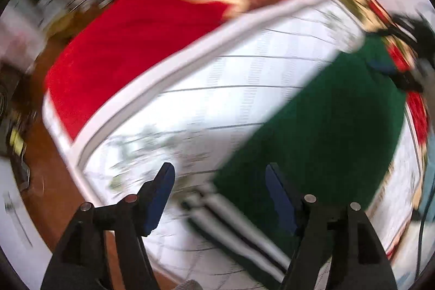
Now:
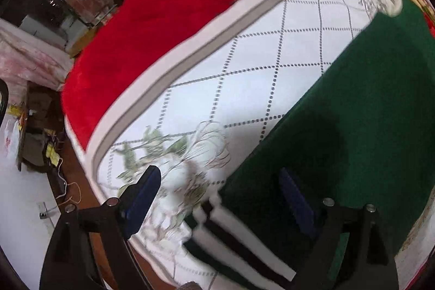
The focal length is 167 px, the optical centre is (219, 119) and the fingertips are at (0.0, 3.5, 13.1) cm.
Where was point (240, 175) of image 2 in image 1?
[228, 168]
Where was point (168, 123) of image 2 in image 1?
[161, 122]
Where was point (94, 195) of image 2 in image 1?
[75, 186]
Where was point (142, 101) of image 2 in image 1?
[137, 102]
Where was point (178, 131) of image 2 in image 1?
[171, 129]
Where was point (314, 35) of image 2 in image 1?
[286, 62]
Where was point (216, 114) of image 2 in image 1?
[202, 118]
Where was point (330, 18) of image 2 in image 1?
[302, 49]
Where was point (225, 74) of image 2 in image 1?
[211, 87]
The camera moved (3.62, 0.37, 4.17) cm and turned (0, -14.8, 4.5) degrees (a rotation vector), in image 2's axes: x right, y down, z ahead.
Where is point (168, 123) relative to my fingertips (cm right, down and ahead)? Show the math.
Same point in image 1: (161, 122)
Lens distortion: small
Without the rotation = (161, 122) rotated by (0, 14.8, -4.5) degrees = (207, 125)
Disparity in x = 207 − 168 = 39 px
Pixels from centre = 207 − 219 = -12 px
Depth = (focal length × move right − pixels from centre × move ahead) ÷ disparity = (167 × 3.62 − (-12) × 4.17) ÷ 39 = (604.54 − (-50.04)) ÷ 39 = 654.58 ÷ 39 = 16.8 cm
Right of the camera ≈ -5.3 cm
Down from the camera ≈ 0.4 cm
Offset = (right, down, depth) − fingertips = (-5.3, 0.4, 16.8) − (0.0, 3.5, 13.1) = (-5.3, -3.1, 3.7) cm
Would closing now pinch that exact spot? no
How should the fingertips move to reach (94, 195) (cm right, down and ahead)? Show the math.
Same point in image 1: (75, 186)
Lens distortion: significant, but it mostly cancels in the depth
Without the rotation = (75, 186) rotated by (0, 14.8, -4.5) degrees = (142, 183)
Disparity in x = 142 − 94 = 48 px
Pixels from centre = 142 − 219 = -77 px
Depth = (focal length × move right − pixels from centre × move ahead) ÷ disparity = (167 × 3.62 − (-77) × 4.17) ÷ 48 = (604.54 − (-321.09)) ÷ 48 = 925.63 ÷ 48 = 19.3 cm
Right of the camera ≈ -20.5 cm
Down from the camera ≈ 12.4 cm
Offset = (right, down, depth) − fingertips = (-20.5, 12.4, 19.3) − (0.0, 3.5, 13.1) = (-20.5, 8.9, 6.2) cm
Would closing now pinch that exact spot? no
